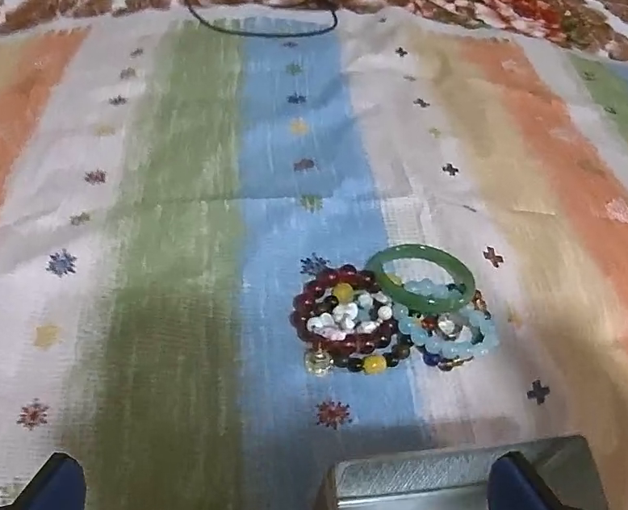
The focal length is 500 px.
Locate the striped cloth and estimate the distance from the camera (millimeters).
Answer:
(182, 241), 361 millimeters

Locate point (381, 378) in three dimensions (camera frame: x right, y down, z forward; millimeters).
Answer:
(43, 77, 305)

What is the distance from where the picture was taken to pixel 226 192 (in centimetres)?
40.2

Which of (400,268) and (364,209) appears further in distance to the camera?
(364,209)

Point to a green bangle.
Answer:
[423,276]

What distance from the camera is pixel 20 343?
0.941ft

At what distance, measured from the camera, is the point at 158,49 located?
563mm

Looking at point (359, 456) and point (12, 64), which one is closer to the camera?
point (359, 456)

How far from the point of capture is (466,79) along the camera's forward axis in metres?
0.575

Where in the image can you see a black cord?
[261, 35]

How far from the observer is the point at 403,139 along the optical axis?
47.1cm

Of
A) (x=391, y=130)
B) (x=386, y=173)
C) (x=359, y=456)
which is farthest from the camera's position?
(x=391, y=130)

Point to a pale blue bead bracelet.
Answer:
(456,349)

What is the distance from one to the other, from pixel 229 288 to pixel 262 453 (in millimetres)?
120

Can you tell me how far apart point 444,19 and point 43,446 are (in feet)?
2.513

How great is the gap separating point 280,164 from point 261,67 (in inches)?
7.10

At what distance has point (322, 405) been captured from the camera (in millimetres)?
288

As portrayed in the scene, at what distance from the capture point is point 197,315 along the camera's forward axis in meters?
0.321

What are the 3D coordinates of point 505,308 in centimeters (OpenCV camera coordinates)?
(14.1, 3.6, 34.3)

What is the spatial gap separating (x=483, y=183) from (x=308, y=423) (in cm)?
28.1

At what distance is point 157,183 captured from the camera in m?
0.403
